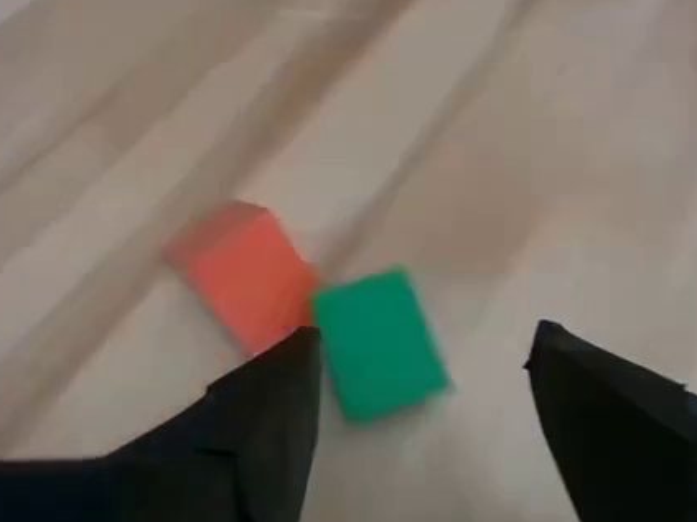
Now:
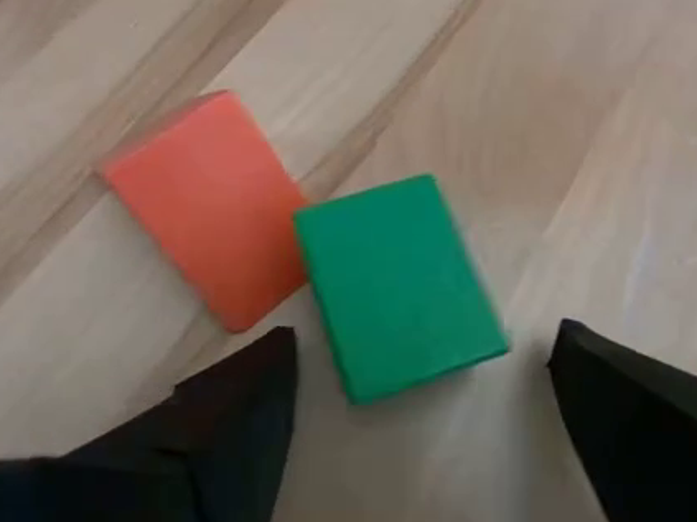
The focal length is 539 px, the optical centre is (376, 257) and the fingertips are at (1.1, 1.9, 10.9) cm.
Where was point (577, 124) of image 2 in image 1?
[519, 220]
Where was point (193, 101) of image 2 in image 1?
[239, 211]
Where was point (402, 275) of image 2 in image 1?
[382, 342]
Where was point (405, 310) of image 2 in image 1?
[384, 364]
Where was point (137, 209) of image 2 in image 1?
[196, 286]
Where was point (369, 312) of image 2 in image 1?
[360, 365]
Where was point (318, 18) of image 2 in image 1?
[327, 140]
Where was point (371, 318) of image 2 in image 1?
[361, 369]
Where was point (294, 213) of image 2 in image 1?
[310, 297]
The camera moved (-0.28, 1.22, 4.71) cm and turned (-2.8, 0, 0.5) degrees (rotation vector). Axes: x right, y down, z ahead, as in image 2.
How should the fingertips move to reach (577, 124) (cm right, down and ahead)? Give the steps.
Same point in image 1: (519, 220)
Lens distortion: small
Without the rotation = (519, 220) rotated by (2.8, 0, -0.5) degrees = (519, 192)
Disparity in y = 192 - 124 = 68 px
Pixels from centre = 192 - 257 = -65 px
Depth = (focal length × move down - pixels from centre × move ahead) / disparity = (539 × 1.22 - (-65) × 4.71) / 68 = (657.58 - (-306.15)) / 68 = 963.73 / 68 = 14.2 cm
Right of the camera = (x - centre x) × depth / focal length = (577 - 376) × 14.2 / 539 = 5.3 cm
Down from the camera = (y - centre y) × depth / focal length = (124 - 257) × 14.2 / 539 = -3.5 cm
Offset = (right, down, depth) - fingertips = (5.3, -3.5, 14.2) - (1.1, 1.9, 10.9) = (4.2, -5.4, 3.3) cm
Would the fingertips close on that exact spot? no
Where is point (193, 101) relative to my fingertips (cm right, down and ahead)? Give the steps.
Same point in image 1: (239, 211)
Lens distortion: small
Without the rotation = (239, 211) rotated by (2.8, 0, -0.5) degrees = (238, 186)
Disparity in y = 186 - 101 = 85 px
Pixels from centre = 186 - 257 = -71 px
Depth = (focal length × move down - pixels from centre × move ahead) / disparity = (539 × 1.22 - (-71) × 4.71) / 85 = (657.58 - (-334.41)) / 85 = 991.99 / 85 = 11.7 cm
Right of the camera = (x - centre x) × depth / focal length = (193 - 376) × 11.7 / 539 = -4.0 cm
Down from the camera = (y - centre y) × depth / focal length = (101 - 257) × 11.7 / 539 = -3.4 cm
Offset = (right, down, depth) - fingertips = (-4.0, -3.4, 11.7) - (1.1, 1.9, 10.9) = (-5.1, -5.3, 0.8) cm
Would the fingertips close on that exact spot? no
